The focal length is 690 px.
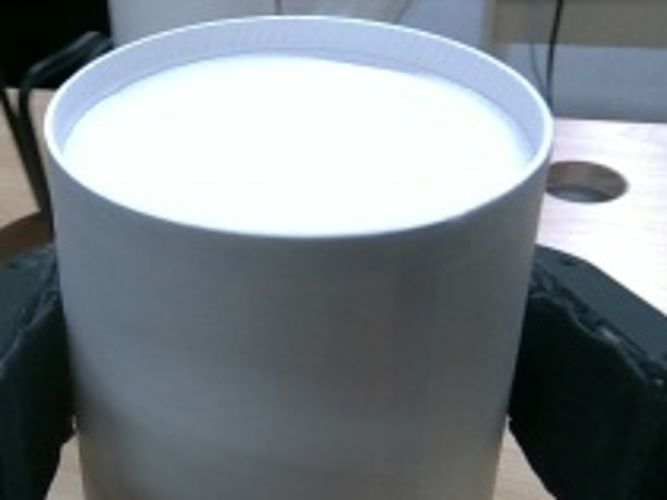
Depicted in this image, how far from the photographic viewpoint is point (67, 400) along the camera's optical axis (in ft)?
0.267

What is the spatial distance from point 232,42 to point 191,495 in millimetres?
54

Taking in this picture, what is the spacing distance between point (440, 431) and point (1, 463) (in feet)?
0.143

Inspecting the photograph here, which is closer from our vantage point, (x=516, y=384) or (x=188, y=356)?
(x=188, y=356)

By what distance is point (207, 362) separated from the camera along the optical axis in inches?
2.39

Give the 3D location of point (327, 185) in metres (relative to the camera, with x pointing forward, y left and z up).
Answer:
(0.061, 0.001, 0.006)

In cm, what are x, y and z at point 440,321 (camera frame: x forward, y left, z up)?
(6.3, -0.9, -0.6)

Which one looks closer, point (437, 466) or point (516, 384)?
point (437, 466)

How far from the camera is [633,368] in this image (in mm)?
74

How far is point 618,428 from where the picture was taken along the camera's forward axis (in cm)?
7.7

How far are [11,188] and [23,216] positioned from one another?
0.225 feet

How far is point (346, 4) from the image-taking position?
297.0cm

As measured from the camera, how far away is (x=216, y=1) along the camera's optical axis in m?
0.238

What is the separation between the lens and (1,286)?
0.079m

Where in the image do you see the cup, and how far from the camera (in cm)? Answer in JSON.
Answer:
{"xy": [289, 349], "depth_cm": 5.9}

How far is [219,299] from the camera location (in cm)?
5.7

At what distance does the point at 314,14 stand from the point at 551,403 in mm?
2978

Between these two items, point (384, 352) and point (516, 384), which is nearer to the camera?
point (384, 352)
